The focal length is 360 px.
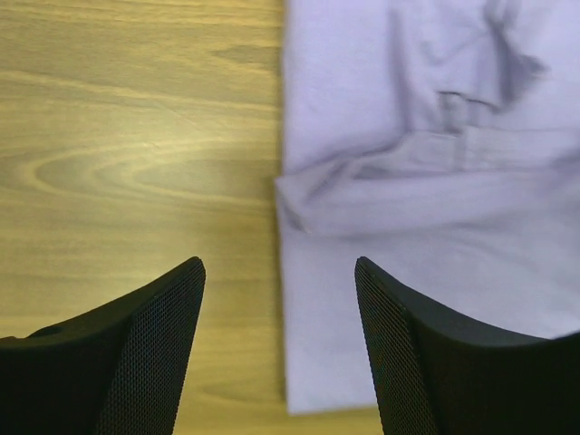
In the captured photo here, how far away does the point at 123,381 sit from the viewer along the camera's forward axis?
8.0cm

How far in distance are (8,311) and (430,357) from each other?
0.838ft

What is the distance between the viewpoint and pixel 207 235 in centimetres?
22.7

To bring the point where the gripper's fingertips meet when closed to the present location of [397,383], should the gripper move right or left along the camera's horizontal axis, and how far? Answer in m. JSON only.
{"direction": "right", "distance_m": 0.034}

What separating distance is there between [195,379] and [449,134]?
23.8 cm

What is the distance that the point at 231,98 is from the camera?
0.215 m

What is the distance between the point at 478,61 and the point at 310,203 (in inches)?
5.68

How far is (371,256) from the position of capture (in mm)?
241

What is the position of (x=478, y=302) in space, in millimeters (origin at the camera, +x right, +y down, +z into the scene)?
(135, 58, 256)

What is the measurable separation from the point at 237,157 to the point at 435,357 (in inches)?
7.03

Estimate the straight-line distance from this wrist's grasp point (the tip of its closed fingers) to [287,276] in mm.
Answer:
88

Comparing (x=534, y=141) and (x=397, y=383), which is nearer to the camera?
(x=397, y=383)

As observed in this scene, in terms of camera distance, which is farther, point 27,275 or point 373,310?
point 27,275

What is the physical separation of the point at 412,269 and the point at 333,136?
0.348ft

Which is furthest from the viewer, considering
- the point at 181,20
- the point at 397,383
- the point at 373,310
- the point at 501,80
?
the point at 501,80

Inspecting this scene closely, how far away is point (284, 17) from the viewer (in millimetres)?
211

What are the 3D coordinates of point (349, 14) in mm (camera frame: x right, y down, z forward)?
(35, -127, 215)

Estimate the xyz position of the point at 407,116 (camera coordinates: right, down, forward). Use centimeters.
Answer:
(7.4, -6.9, 22.9)

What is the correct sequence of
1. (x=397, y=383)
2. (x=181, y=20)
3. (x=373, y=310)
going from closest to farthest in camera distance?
(x=397, y=383)
(x=373, y=310)
(x=181, y=20)

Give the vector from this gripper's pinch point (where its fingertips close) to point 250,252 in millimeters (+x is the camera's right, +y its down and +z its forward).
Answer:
(-22, 3, 83)

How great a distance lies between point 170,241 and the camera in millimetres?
225

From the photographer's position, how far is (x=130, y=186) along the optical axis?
217 millimetres

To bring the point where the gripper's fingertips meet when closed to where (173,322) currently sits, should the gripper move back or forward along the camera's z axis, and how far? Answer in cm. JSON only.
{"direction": "back", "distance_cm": 3.7}

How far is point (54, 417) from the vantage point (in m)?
0.061

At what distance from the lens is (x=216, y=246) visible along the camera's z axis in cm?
22.9

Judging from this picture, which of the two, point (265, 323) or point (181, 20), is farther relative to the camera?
point (265, 323)

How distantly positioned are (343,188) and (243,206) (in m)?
0.065
